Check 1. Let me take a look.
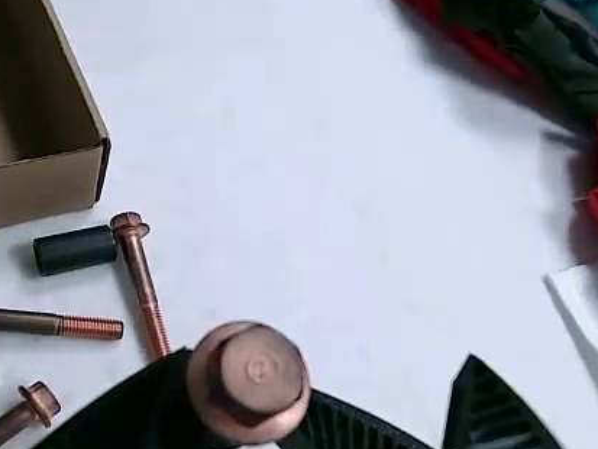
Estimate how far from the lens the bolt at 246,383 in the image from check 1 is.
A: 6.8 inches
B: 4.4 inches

B

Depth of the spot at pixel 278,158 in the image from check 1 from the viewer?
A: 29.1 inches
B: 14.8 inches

B

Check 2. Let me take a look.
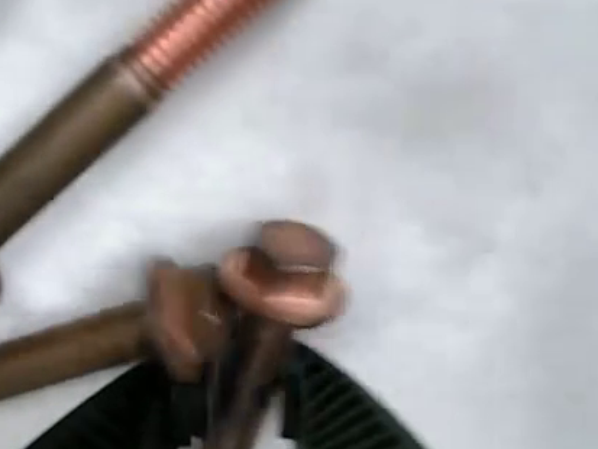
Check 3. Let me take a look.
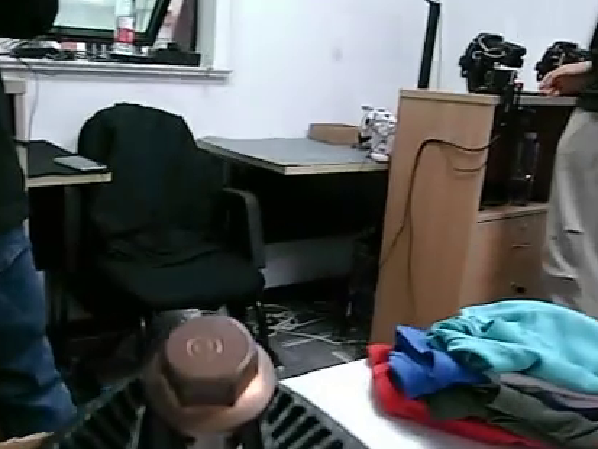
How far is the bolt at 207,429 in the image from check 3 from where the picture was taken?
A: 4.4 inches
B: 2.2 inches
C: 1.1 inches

A

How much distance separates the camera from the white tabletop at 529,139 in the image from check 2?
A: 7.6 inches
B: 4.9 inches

B

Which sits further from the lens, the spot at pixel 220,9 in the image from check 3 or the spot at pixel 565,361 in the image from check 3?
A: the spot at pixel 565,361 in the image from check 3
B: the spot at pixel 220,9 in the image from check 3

B

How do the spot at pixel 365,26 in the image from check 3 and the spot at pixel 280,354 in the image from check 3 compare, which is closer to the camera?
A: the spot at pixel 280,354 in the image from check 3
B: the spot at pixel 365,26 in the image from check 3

A

